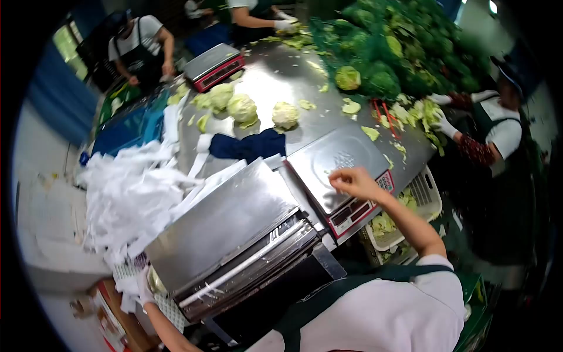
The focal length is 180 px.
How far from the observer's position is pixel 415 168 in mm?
663

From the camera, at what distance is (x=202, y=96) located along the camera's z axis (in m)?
0.753

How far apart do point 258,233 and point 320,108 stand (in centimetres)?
58.5

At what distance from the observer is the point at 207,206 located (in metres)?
0.459

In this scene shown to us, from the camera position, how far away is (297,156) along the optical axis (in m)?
0.572

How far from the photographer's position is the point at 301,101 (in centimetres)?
77.4

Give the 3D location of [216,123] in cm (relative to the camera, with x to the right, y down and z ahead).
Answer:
(-32.2, -25.8, 74.4)

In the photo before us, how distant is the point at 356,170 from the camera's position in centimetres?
37.6

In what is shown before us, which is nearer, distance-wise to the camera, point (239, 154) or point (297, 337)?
point (297, 337)

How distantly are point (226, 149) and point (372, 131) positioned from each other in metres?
0.620

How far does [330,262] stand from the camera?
48.2 cm

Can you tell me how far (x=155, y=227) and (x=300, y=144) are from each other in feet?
2.076

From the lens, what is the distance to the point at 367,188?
354 millimetres

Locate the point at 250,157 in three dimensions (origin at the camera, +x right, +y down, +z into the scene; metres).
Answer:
(-0.135, -0.083, 0.641)

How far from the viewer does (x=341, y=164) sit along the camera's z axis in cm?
55.3

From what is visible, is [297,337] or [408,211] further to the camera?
[408,211]

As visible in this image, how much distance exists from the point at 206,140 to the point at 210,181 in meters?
0.171

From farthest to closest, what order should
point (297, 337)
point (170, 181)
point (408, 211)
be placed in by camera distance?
point (170, 181), point (408, 211), point (297, 337)

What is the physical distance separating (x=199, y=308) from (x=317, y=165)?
582mm

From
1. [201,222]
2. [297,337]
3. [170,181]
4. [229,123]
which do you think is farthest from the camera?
[229,123]

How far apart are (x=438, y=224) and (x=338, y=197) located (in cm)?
152.6

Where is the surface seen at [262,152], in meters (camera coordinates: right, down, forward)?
(-0.090, -0.098, 0.631)
